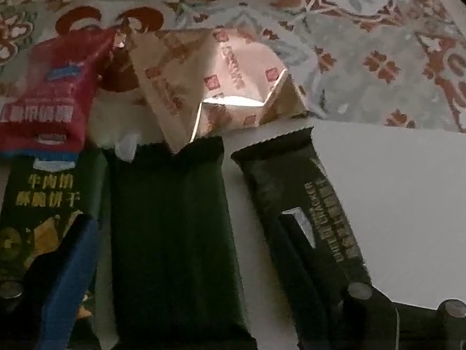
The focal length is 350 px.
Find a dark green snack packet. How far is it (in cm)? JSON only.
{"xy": [177, 298], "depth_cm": 11.3}
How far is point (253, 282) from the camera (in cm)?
12.5
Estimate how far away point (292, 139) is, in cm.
15.2
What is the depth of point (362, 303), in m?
0.062
